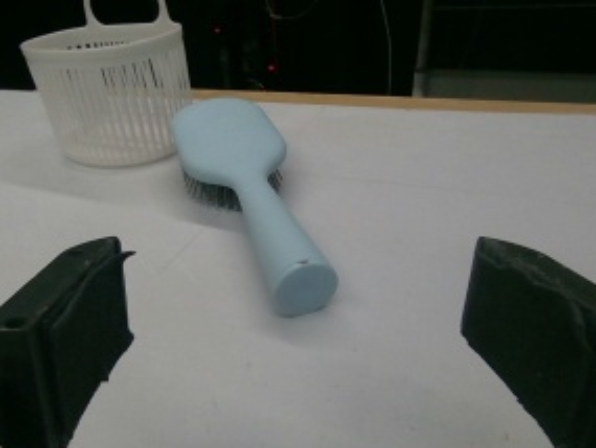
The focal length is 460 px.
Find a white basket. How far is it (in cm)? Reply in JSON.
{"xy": [109, 70], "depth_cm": 32.8}
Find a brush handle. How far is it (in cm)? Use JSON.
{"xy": [300, 277], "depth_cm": 19.9}
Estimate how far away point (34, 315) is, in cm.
6.7
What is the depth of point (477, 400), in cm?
17.0
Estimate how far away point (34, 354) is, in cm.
6.5
